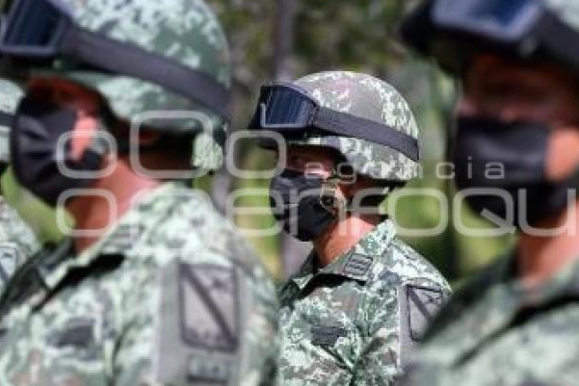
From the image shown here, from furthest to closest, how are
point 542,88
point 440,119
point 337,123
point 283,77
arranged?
point 440,119, point 283,77, point 337,123, point 542,88

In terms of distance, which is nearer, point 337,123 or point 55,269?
point 55,269

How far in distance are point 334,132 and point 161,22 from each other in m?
4.52

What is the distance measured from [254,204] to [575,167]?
3602cm

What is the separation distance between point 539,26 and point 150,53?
52.1 inches

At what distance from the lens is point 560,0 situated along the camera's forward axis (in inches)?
251

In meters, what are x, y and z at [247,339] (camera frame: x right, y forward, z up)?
(-0.09, 7.05, -0.29)

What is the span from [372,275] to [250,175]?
816 centimetres

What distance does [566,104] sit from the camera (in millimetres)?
6451

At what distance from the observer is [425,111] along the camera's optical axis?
5819 cm

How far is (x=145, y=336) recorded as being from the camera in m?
6.85

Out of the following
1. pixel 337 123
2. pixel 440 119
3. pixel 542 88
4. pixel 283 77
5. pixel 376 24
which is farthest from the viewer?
pixel 440 119

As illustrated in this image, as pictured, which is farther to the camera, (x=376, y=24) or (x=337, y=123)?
(x=376, y=24)

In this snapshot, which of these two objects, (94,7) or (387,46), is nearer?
(94,7)

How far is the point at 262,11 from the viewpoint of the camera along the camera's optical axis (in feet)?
125

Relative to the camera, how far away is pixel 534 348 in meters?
6.25

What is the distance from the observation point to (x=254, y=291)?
23.6 feet

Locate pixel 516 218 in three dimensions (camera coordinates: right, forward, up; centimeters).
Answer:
(43, 666, -5)

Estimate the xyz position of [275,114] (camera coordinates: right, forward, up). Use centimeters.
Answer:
(-5, 1199, 27)

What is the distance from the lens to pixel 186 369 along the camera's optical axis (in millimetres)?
6793

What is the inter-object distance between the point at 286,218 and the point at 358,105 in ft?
3.01

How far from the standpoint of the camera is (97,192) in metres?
7.53

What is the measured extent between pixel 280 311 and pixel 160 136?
13.9 ft
